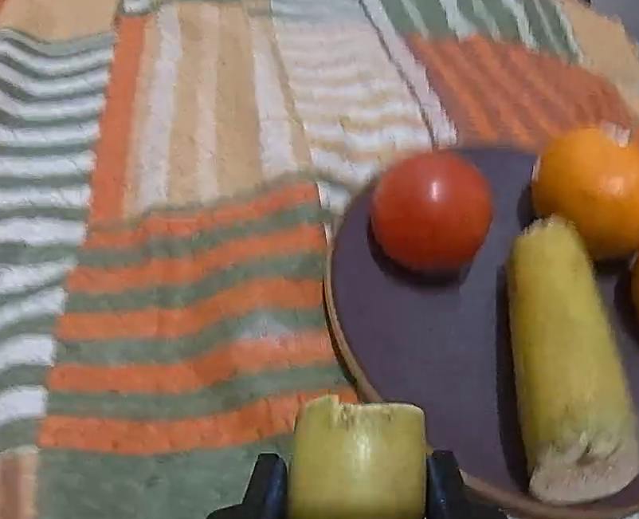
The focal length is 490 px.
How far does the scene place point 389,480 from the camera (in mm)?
95

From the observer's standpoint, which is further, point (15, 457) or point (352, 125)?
point (352, 125)

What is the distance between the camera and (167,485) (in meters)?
0.143

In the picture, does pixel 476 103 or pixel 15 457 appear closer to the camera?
pixel 15 457

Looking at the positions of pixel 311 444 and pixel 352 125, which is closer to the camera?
pixel 311 444

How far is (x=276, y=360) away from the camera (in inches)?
6.71

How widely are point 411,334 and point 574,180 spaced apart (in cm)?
10.0

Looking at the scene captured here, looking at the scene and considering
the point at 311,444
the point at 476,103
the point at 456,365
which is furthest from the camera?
the point at 476,103

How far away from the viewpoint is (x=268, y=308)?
183mm

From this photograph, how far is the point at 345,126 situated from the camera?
258mm

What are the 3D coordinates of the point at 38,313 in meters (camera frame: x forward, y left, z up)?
(0.179, 0.117, -0.018)

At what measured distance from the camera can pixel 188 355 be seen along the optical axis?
17.7cm

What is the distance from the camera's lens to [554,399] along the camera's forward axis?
12.8cm

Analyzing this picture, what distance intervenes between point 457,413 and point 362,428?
7.1 cm

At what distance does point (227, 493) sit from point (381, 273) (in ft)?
0.336

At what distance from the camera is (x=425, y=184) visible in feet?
0.592

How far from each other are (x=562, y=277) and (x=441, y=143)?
122 millimetres

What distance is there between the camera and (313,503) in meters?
0.094

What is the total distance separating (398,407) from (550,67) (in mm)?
342

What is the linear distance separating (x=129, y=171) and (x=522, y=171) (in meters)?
0.200

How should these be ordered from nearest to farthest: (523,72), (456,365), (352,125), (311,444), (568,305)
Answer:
(311,444)
(568,305)
(456,365)
(352,125)
(523,72)

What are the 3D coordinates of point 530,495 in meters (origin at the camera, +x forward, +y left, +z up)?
(0.130, -0.066, -0.072)

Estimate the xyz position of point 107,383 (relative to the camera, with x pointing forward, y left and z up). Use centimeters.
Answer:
(16.4, 7.9, -4.2)
